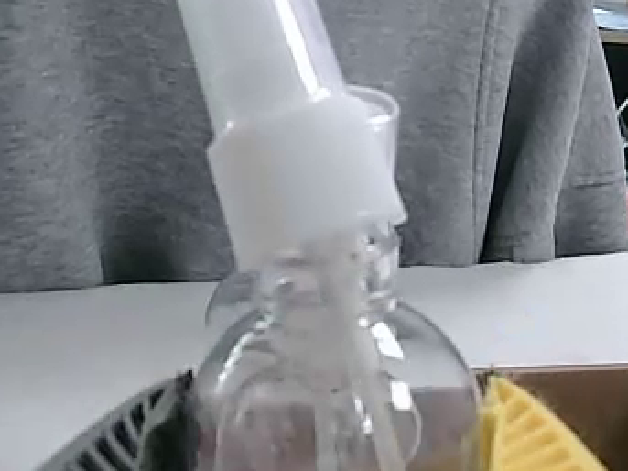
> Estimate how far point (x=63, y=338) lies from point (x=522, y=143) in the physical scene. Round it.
The 3D distance between point (x=522, y=143) and point (x=63, y=338) comes to 26 cm.
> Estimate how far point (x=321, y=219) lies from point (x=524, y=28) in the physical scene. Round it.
The 3D distance between point (x=524, y=28) and point (x=321, y=219) comes to 35 cm.
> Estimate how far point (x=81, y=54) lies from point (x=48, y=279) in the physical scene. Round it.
The 3D distance between point (x=48, y=279) and point (x=81, y=54) comes to 10 cm.
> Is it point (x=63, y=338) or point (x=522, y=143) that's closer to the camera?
Between point (x=63, y=338) and point (x=522, y=143), the one more in the foreground is point (x=63, y=338).
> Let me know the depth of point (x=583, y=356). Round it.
Looking through the camera, point (x=583, y=356) is about 37 cm away.
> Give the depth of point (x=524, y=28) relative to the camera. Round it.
The distance between the lens and point (x=524, y=28) is 42 cm.
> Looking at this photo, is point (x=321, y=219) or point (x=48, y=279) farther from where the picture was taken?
As for point (x=321, y=219) and point (x=48, y=279), the farther away is point (x=48, y=279).
